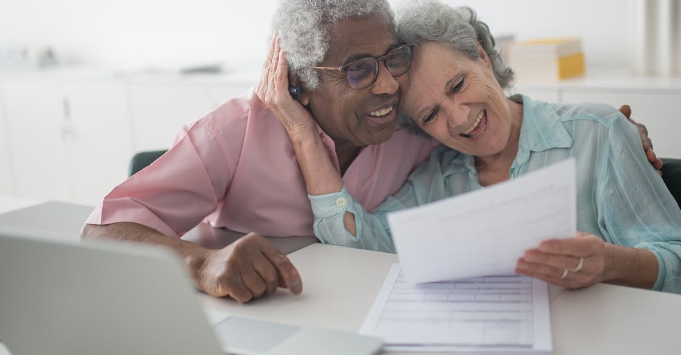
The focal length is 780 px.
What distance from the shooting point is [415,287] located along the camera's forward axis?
1.23m

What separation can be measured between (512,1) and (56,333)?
2.66m

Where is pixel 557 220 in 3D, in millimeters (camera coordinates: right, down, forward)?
(303, 60, 1073)

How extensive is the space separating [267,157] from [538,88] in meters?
1.37

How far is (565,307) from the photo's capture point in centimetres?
113

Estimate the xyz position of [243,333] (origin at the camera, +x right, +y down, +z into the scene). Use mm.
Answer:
(-137, 221, 1101)

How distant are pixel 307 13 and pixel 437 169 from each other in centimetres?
51

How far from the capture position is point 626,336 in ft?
3.34

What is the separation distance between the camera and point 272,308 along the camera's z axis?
1215 mm

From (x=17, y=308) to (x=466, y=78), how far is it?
1.07 metres

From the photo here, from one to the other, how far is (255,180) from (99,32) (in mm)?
3191

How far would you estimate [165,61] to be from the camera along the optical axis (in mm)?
4313

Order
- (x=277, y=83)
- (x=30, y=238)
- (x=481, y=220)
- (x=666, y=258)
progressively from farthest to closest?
(x=277, y=83) → (x=666, y=258) → (x=481, y=220) → (x=30, y=238)

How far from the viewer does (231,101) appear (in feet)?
5.71

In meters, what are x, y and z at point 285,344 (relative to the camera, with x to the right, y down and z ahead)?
(-0.07, 0.23, 1.06)

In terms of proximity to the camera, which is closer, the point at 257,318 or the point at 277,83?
the point at 257,318

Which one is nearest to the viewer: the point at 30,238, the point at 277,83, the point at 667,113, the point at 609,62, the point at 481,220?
the point at 30,238

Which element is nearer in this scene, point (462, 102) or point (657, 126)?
point (462, 102)

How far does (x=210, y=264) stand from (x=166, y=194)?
0.36 meters

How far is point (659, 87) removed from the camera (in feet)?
8.13

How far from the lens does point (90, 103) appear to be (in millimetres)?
4019

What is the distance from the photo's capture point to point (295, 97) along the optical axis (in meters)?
1.72

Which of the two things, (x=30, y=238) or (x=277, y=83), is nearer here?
(x=30, y=238)
